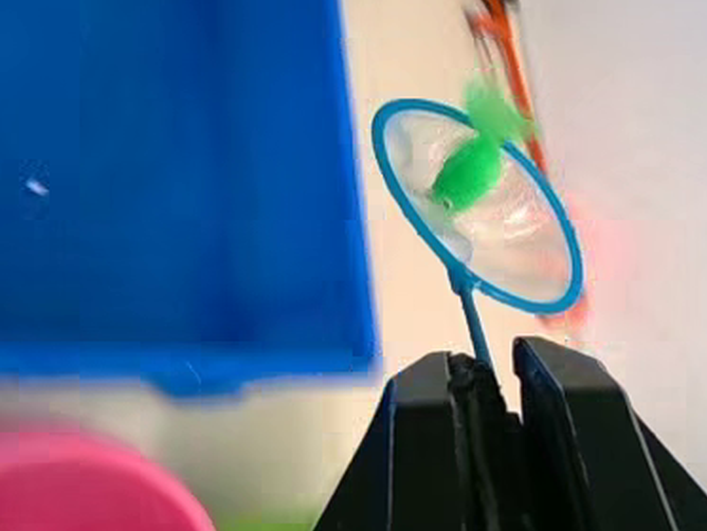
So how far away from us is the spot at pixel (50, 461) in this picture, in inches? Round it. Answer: Roughly 7 inches from the viewpoint.
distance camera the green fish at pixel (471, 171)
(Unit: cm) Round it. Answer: Approximately 19 centimeters.
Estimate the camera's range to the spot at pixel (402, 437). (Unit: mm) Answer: Approximately 68 millimeters.
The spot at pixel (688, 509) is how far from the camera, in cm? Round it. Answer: 6 centimeters or so.
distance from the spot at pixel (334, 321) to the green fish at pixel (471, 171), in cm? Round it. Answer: 10 centimeters or so.
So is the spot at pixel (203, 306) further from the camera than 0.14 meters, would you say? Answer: Yep.
